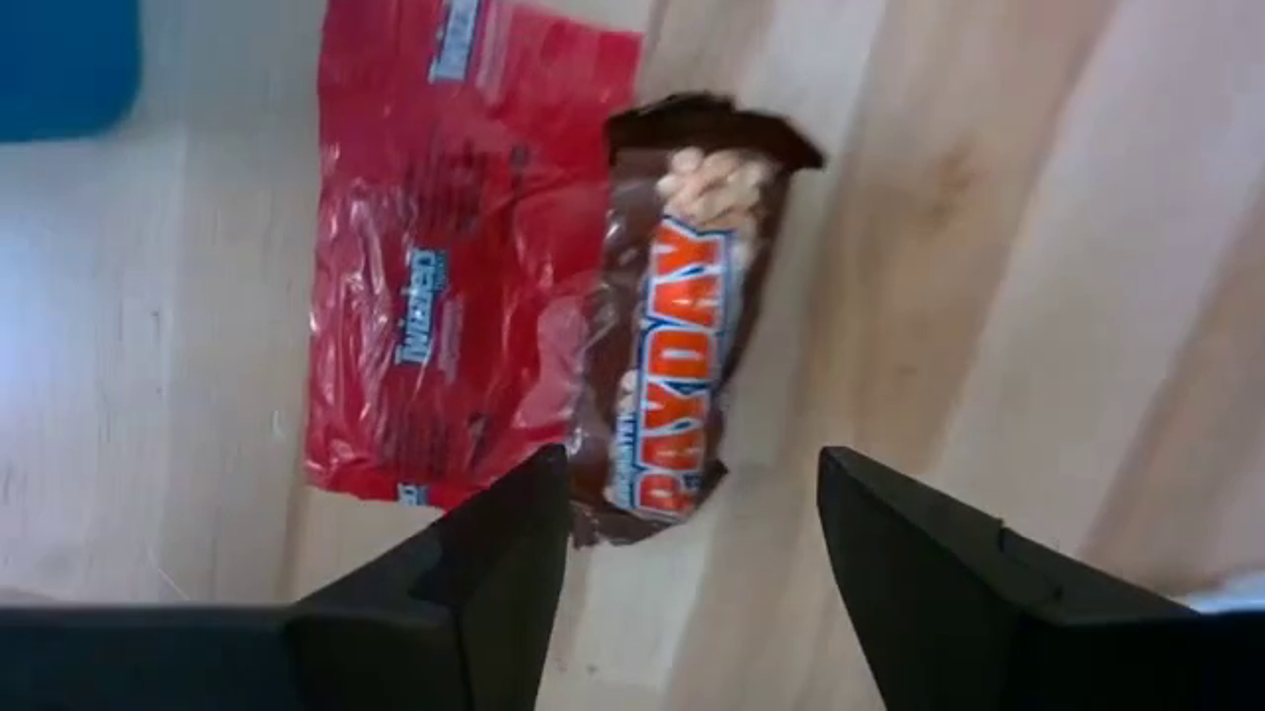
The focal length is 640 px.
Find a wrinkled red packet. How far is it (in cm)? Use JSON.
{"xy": [477, 87], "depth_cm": 12.6}
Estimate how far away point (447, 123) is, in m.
0.13
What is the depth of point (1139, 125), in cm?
13.0
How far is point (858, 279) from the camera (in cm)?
13.9
